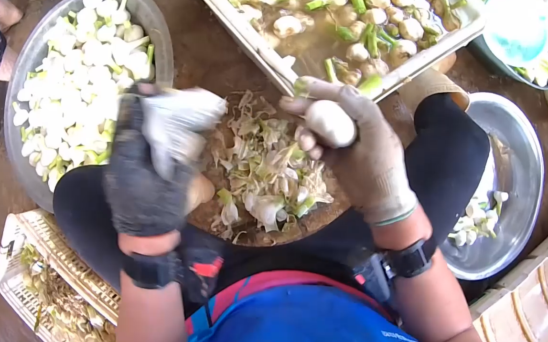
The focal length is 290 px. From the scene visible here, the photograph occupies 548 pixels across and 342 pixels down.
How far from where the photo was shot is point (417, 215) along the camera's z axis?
0.266 m

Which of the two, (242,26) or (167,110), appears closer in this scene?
(167,110)

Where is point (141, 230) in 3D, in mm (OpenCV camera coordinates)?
(-115, 49, 231)

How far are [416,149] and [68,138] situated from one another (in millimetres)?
864

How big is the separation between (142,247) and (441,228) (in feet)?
1.371

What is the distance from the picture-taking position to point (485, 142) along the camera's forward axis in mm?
396

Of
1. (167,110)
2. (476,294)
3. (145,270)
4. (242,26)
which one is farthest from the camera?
(476,294)

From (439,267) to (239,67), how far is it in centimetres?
74.5

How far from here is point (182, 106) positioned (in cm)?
21.1

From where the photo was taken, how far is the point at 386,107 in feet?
2.750

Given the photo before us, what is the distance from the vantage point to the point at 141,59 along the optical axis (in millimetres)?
651

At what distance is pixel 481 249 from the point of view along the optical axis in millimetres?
838

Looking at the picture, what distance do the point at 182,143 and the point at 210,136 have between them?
2.118 feet

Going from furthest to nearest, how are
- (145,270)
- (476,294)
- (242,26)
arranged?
(476,294) → (242,26) → (145,270)

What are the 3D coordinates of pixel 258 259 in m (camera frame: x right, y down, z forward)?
(-0.023, 0.130, 0.416)

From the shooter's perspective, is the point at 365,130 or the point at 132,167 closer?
the point at 132,167

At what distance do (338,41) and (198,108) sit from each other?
0.425 meters

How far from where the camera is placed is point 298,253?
42.6cm

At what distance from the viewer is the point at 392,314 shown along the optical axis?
0.917 feet

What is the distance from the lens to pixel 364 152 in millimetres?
252

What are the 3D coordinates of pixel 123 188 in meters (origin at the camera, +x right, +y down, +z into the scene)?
(-0.123, 0.012, 0.216)

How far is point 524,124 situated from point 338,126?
84.1cm
